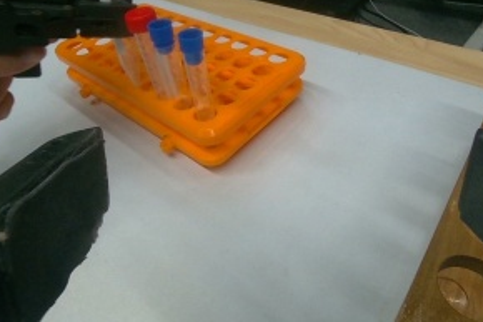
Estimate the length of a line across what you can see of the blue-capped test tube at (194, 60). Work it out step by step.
Physical span ≈ 6.6 cm
Edge pixels: (189, 28), (204, 119)
Span in the image = √((204 − 189)² + (119 − 28)²) = 92 px
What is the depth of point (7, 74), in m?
0.226
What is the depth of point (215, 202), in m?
0.265
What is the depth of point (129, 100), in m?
0.322
